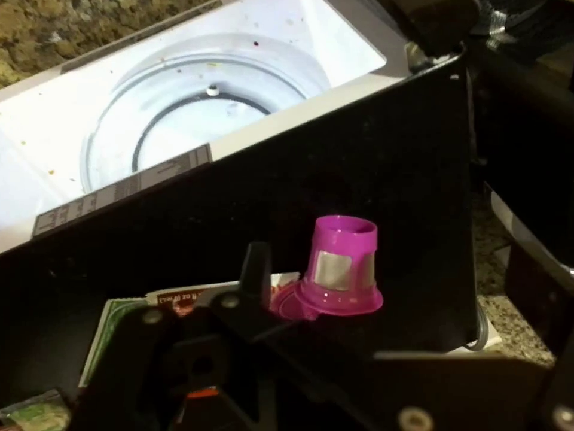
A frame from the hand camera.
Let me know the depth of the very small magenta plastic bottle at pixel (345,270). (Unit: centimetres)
Roughly 23.5 cm from the viewpoint.
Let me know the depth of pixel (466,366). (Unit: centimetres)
Roughly 9.3 cm from the viewpoint.
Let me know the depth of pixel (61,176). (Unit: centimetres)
Roughly 46.6 cm from the viewpoint.
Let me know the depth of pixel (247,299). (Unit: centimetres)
Roughly 11.8 cm from the viewpoint.
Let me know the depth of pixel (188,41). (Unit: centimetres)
Roughly 41.3 cm from the viewpoint.
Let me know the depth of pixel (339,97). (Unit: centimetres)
Roughly 22.9 cm from the viewpoint.
